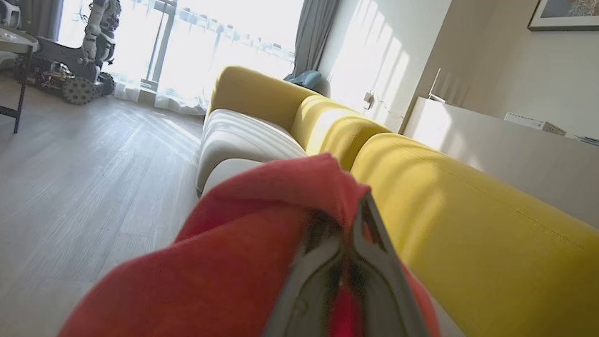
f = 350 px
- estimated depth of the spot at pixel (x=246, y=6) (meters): 3.60
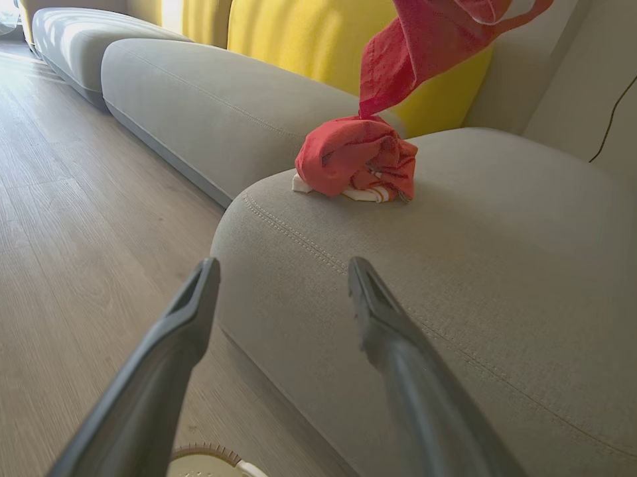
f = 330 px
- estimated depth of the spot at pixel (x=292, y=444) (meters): 0.52
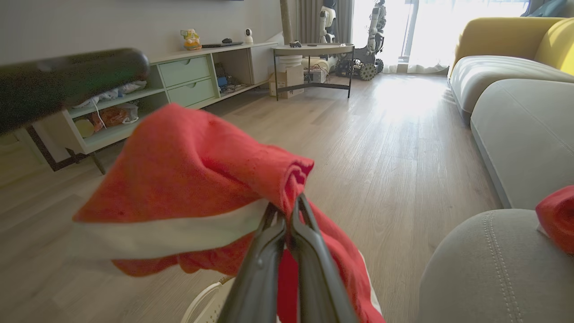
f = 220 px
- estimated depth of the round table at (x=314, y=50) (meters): 2.01
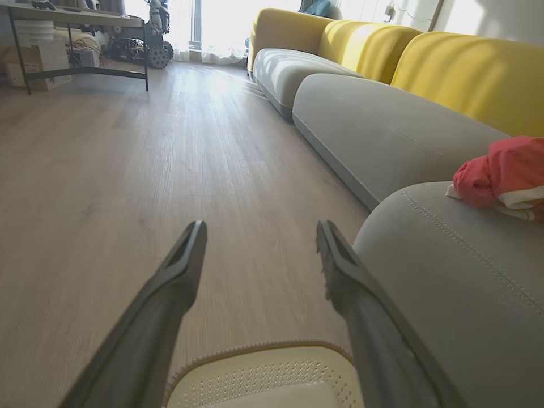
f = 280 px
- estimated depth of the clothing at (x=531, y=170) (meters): 0.39
